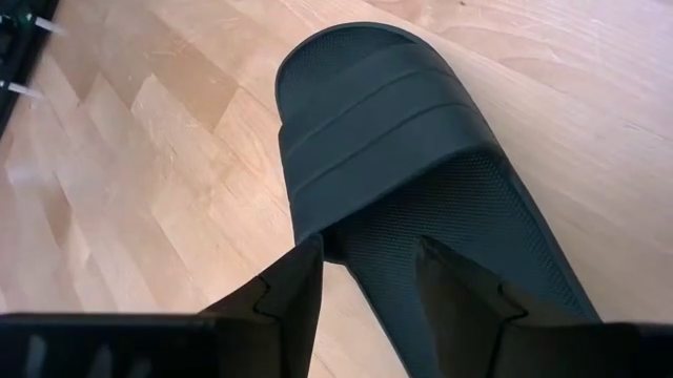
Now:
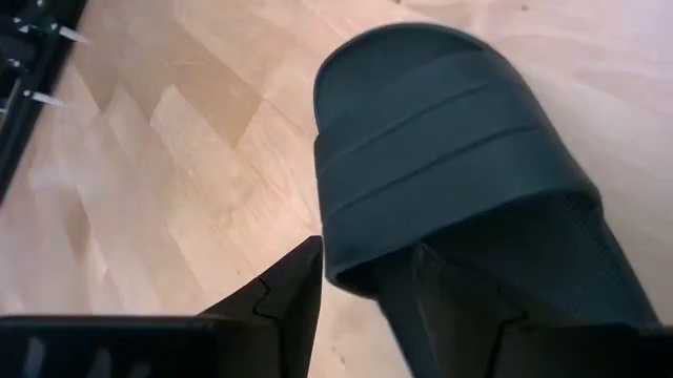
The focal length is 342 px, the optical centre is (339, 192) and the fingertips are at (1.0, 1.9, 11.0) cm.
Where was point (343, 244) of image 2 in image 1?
[308, 214]
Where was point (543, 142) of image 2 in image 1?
[456, 113]
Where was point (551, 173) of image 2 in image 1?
[462, 136]
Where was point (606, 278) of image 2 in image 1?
[526, 231]
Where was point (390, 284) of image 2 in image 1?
[355, 248]
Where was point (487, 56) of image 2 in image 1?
[418, 47]
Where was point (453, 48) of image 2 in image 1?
[390, 42]
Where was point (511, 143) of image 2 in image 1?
[432, 116]
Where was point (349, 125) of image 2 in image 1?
[307, 114]
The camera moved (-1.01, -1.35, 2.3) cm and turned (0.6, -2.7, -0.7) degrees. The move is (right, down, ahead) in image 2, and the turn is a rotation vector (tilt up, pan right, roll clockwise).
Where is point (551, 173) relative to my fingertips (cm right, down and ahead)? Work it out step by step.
Match in image 1: (462, 136)
Lens distortion: small
Without the rotation = (462, 136) rotated by (-0.6, 2.7, 0.7) degrees = (481, 140)
Parallax in x = 481 - 551 = -70 px
Pixels from centre = 481 - 339 = 142 px
Depth = (focal length * move right - pixels from centre * move ahead) / parallax = (342 * (-1.01) - 142 * 2.3) / (-70) = (-345.42 - 326.6) / (-70) = -672.02 / (-70) = 9.6 cm
Right of the camera = (x - centre x) * depth / focal length = (551 - 339) * 9.6 / 342 = 6.0 cm
Down from the camera = (y - centre y) * depth / focal length = (173 - 192) * 9.6 / 342 = -0.5 cm
From the fingertips = (right, down, depth) - fingertips = (6.0, -0.5, 9.6) - (1.0, 1.9, 11.0) = (5.0, -2.4, -1.4) cm
Would closing now pinch that exact spot? no
